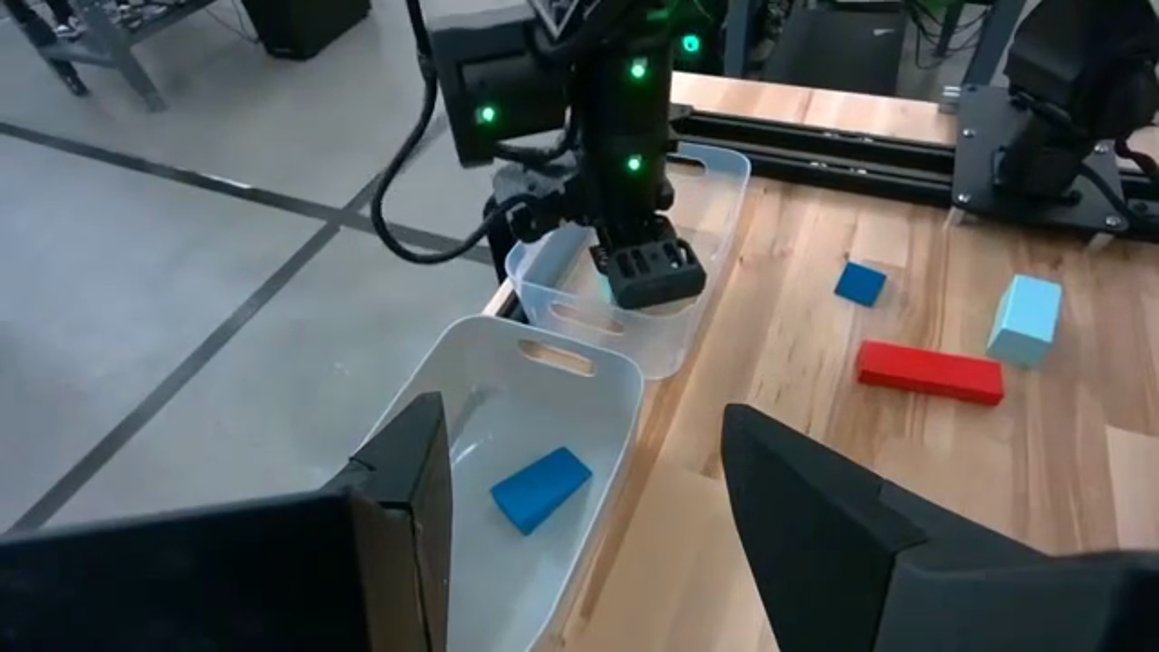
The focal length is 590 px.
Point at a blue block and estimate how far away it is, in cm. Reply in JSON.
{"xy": [533, 491], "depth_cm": 37.1}
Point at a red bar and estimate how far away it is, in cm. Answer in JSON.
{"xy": [899, 368], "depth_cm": 40.8}
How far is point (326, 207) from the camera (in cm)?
206.8
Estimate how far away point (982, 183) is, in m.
0.507
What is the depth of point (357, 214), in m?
2.018
